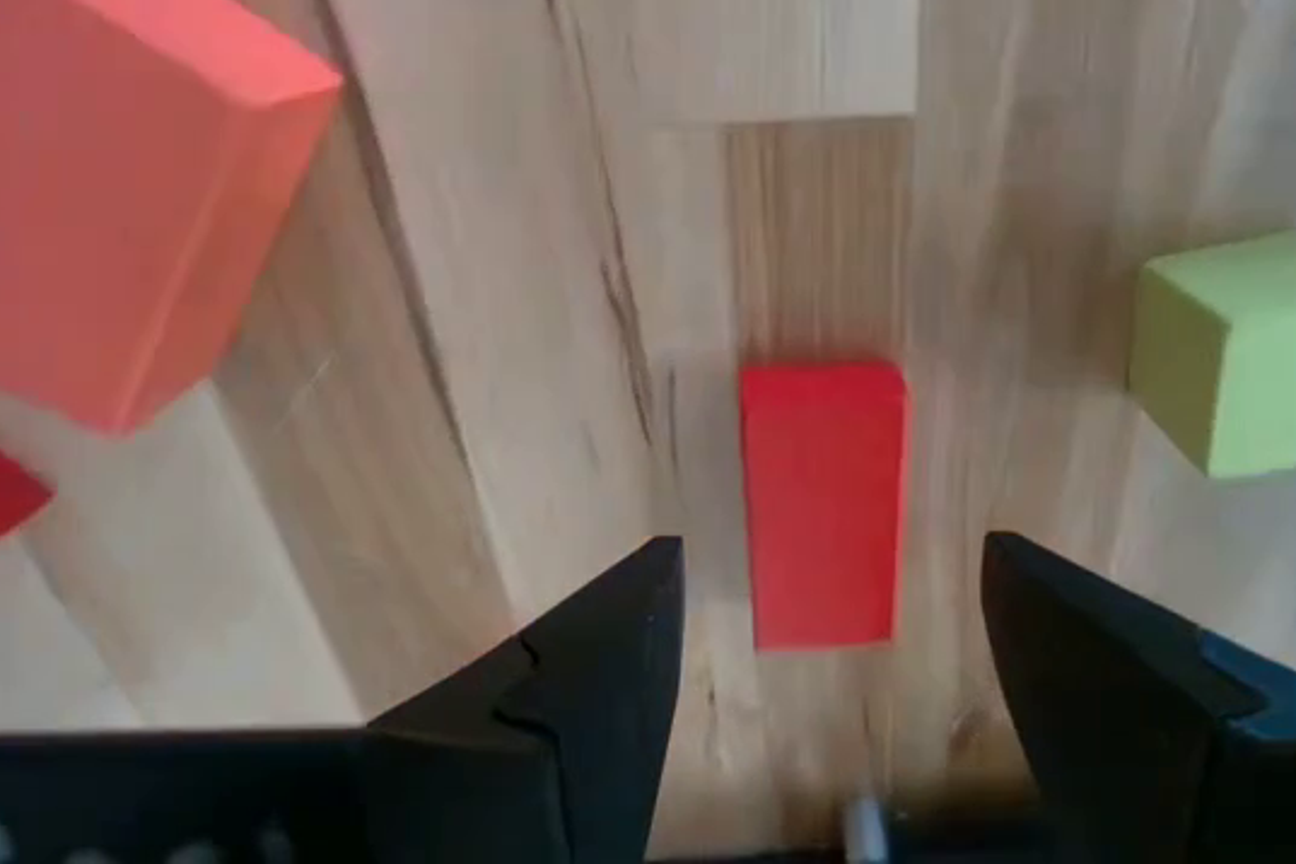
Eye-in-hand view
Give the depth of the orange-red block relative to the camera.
101 mm
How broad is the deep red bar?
31 mm
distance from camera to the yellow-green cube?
121 mm
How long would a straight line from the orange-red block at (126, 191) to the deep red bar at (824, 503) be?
117 mm
